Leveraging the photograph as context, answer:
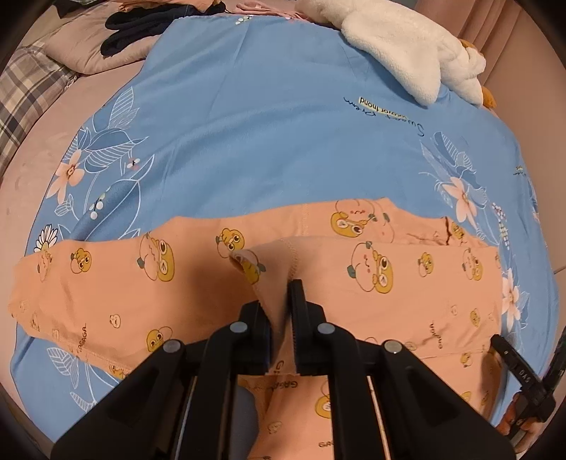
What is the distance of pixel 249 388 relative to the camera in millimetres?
127

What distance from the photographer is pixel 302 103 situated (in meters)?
0.265

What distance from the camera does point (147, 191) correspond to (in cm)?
18.2

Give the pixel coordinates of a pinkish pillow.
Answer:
(88, 53)

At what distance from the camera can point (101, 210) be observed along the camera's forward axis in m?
0.154

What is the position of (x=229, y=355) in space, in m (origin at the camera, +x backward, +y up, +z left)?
(-0.062, -0.041, 0.018)

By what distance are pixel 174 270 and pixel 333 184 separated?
0.173 meters

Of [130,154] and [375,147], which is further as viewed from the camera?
[375,147]

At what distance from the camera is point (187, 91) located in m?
0.262

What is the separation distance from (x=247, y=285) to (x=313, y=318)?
8.8 centimetres

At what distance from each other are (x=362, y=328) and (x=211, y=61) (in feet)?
1.449

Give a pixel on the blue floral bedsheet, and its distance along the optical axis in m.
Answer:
[264, 124], 0.236 m

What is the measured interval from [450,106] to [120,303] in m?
0.686

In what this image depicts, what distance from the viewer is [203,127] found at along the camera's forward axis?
0.207m

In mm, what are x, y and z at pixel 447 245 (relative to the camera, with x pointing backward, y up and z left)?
(-208, -17, -199)

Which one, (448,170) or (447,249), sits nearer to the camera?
(447,249)

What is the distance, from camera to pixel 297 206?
0.651ft

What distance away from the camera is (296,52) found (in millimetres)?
315

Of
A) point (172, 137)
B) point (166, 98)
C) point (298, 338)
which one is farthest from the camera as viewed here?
point (166, 98)

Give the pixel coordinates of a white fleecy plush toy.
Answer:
[400, 45]
